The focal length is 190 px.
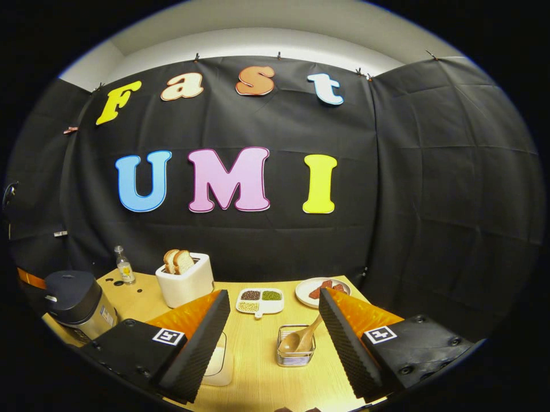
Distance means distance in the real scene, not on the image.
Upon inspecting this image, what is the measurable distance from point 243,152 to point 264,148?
0.097 metres

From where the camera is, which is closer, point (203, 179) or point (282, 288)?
point (282, 288)

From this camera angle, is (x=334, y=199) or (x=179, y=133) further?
(x=334, y=199)

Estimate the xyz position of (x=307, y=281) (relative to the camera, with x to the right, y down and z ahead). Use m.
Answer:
(0.131, 0.340, 0.660)

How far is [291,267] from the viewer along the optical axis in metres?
0.857

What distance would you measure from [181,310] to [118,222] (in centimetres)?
92.1

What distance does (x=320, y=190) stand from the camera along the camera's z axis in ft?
2.870

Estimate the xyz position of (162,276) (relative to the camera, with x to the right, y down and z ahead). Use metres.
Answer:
(-0.338, 0.235, 0.435)

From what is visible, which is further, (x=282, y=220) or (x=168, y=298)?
(x=282, y=220)

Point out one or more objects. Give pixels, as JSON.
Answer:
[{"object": "wire chopstick holder", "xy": [295, 347]}, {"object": "plate", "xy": [315, 290]}]

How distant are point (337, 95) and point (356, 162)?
0.522 meters

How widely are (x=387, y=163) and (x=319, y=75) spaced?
0.770m

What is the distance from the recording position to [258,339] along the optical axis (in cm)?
36.0

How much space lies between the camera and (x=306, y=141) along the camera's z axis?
0.853 meters

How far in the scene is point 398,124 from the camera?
81.8 cm

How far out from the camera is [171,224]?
0.728m

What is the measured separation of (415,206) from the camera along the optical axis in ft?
2.384

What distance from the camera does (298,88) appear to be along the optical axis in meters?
0.828
